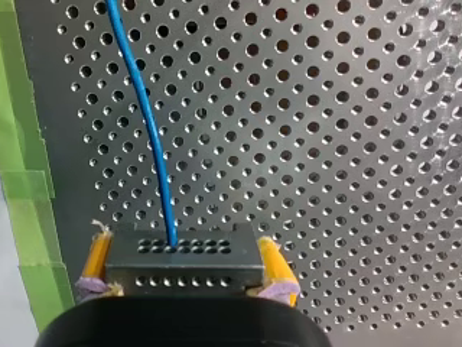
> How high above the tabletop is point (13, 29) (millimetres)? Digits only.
0
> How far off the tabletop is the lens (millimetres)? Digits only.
316
